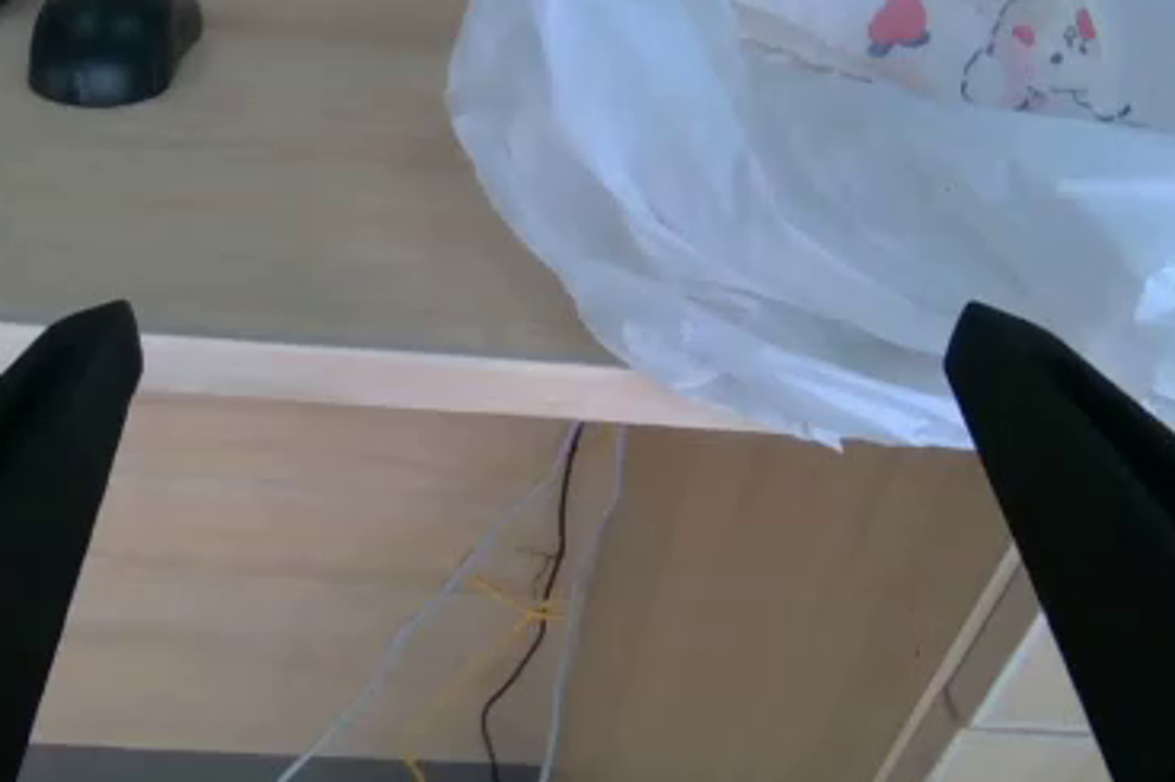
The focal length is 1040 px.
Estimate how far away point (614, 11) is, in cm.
24.9
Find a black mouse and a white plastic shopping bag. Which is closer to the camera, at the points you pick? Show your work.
Black mouse: pixel (110, 43), depth ≈ 36.2 cm
White plastic shopping bag: pixel (956, 135), depth ≈ 19.1 cm
Compare the depths: 19.1 < 36.2
Closer: white plastic shopping bag
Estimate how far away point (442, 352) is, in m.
0.255
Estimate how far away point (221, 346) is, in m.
0.254
